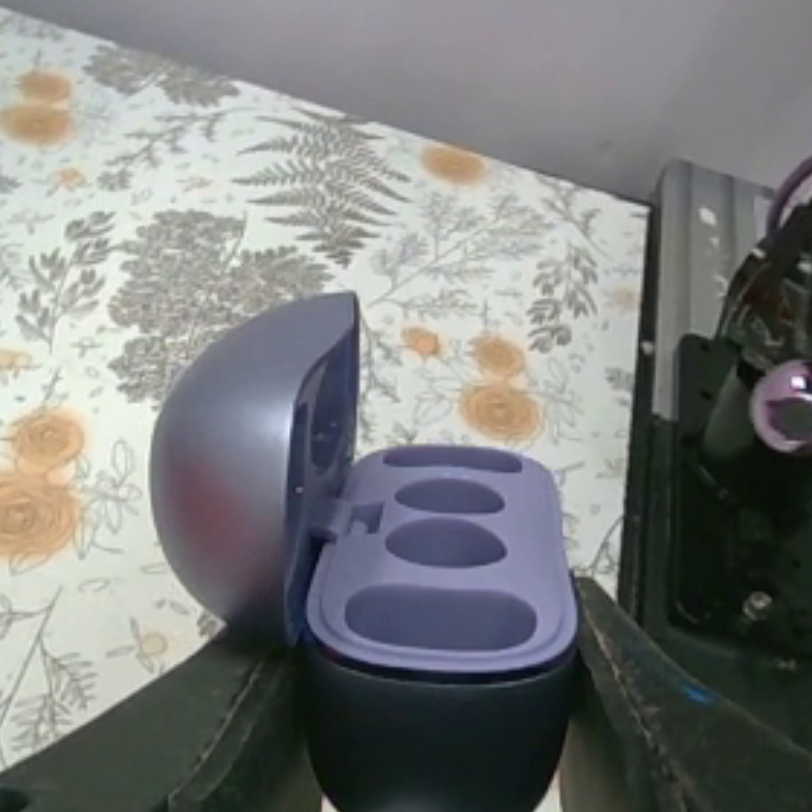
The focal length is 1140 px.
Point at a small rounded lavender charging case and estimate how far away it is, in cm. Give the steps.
Position in the image: (413, 575)
Endpoints: (232, 329), (543, 791)
Span in pixels = √((543 - 232)² + (791 - 329)²) = 557 px
Real span ≈ 5.6 cm
Distance from the camera = focal length × real span / span in pixels = 1140 × 5.6 / 557 = 11.5 cm
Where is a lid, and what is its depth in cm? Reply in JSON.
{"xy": [253, 433], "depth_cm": 10.4}
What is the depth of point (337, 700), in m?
0.11
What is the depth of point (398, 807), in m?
0.11
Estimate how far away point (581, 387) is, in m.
0.57
